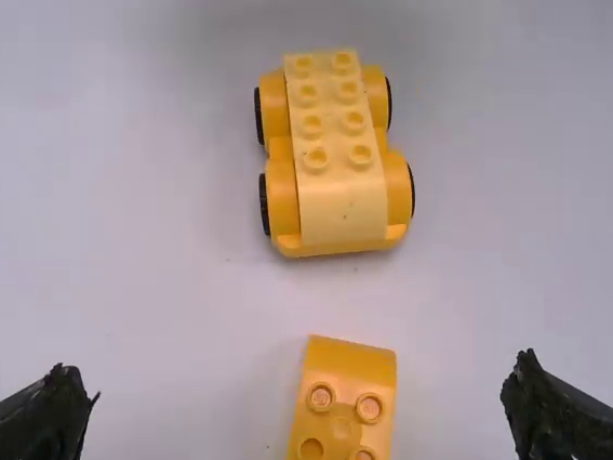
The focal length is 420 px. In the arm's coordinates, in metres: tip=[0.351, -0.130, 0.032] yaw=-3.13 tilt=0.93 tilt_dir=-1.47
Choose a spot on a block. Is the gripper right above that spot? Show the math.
Block: at (341, 423)
Going straight down, the gripper lands at: (306, 408)
Gap right in the picture ≈ 0.011 m
Gap up in the picture ≈ -0.005 m
Picture right, in the arm's axes = (cos(yaw), sin(yaw)) = (cos(-3.13), sin(-3.13)) = (-1.000, -0.012)
Picture up, in the arm's axes = (-sin(yaw), cos(yaw)) = (0.012, -1.000)
Move = gap right × picture right + gap up × picture up = 0.011 × (-1.000, -0.012) + (-0.005) × (0.012, -1.000) = (-0.011, 0.005) m
New position = tip + move = (0.351, -0.130) + (-0.011, 0.005) = (0.340, -0.125) m
Distance to move = √((-0.011)² + 0.005²) = 0.012 m
Lined up (within 0.02 m)? 0.012 < 0.02, so yes
